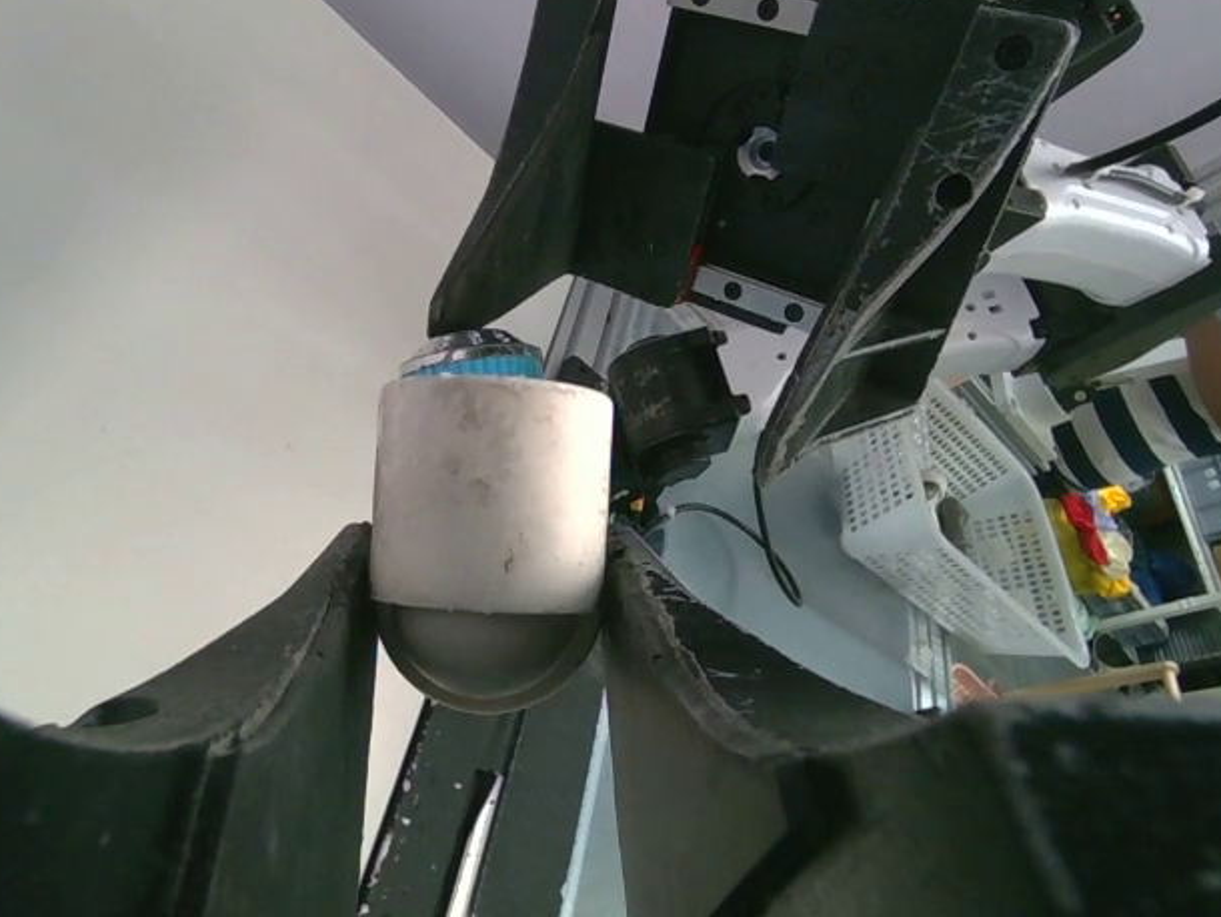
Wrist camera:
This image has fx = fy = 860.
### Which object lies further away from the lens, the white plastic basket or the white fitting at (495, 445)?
the white plastic basket

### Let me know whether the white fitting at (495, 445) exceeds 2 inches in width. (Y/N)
N

